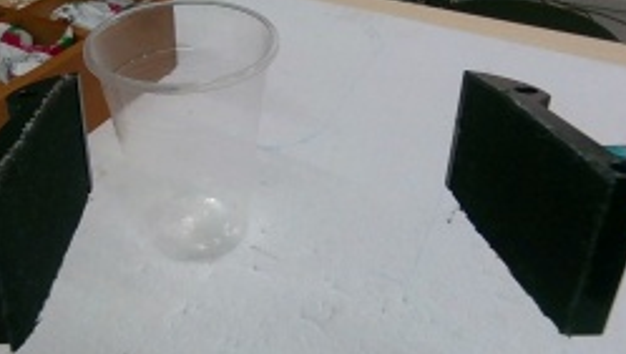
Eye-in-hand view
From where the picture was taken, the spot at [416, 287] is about 23.5 cm away.
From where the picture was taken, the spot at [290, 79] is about 35.3 cm away.
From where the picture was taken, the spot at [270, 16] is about 42.5 cm away.
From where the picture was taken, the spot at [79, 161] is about 10.3 cm away.
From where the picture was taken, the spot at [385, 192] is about 27.8 cm away.
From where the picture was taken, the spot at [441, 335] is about 21.8 cm away.
